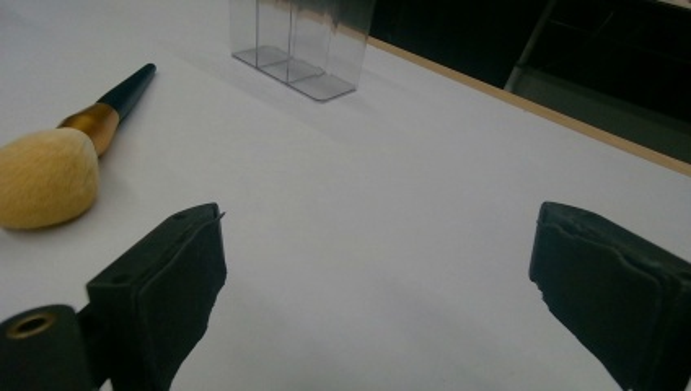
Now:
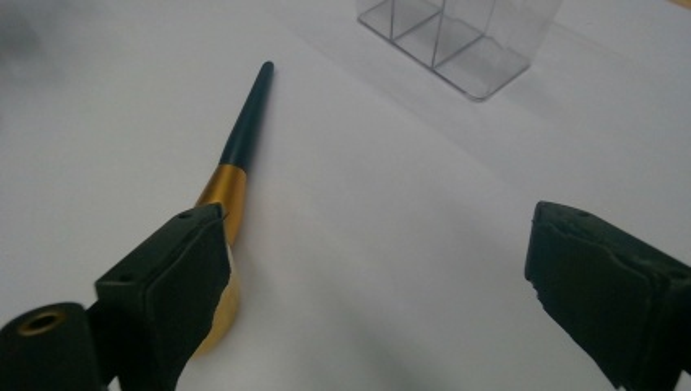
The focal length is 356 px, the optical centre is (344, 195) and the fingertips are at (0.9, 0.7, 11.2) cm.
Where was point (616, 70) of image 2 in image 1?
[412, 99]
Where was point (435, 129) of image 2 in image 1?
[289, 115]
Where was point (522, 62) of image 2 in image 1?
[349, 87]
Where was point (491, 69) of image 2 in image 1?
[328, 87]
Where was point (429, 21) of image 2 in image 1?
[285, 62]
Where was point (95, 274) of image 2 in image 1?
out of view
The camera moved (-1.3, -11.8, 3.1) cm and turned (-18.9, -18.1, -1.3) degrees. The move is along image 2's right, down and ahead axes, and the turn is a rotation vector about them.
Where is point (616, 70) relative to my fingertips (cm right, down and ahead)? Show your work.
In image 1: (412, 99)
Lens distortion: small
Without the rotation = (412, 99) rotated by (18.9, 18.1, 1.3) degrees = (572, -68)
Parallax in y = -68 − 70 = -138 px
Pixels from centre = -68 − 195 = -263 px
Depth = (focal length × move down − pixels from centre × move ahead) / parallax = (356 × (-11.8) − (-263) × 3.1) / (-138) = (-4200.8 − (-815.3)) / (-138) = -3385.5 / (-138) = 24.5 cm
Right of the camera ≈ 19.0 cm
Down from the camera ≈ -8.7 cm
Offset = (right, down, depth) − fingertips = (19.0, -8.7, 24.5) − (0.9, 0.7, 11.2) = (18.1, -9.4, 13.3) cm
Would closing now pinch that exact spot? no
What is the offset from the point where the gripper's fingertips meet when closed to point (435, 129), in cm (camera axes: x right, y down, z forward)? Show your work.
In image 1: (289, 115)
Lens distortion: small
Without the rotation = (289, 115) rotated by (18.9, 18.1, 1.3) degrees = (407, -25)
Parallax in y = -25 − 129 = -154 px
Pixels from centre = -25 − 195 = -220 px
Depth = (focal length × move down − pixels from centre × move ahead) / parallax = (356 × (-11.8) − (-220) × 3.1) / (-154) = (-4200.8 − (-682)) / (-154) = -3518.8 / (-154) = 22.8 cm
Right of the camera = (x − centre x) × depth / focal length = (435 − 344) × 22.8 / 356 = 5.8 cm
Down from the camera = (y − centre y) × depth / focal length = (129 − 195) × 22.8 / 356 = -4.2 cm
Offset = (right, down, depth) − fingertips = (5.8, -4.2, 22.8) − (0.9, 0.7, 11.2) = (4.9, -4.9, 11.6) cm
Would closing now pinch that exact spot? no
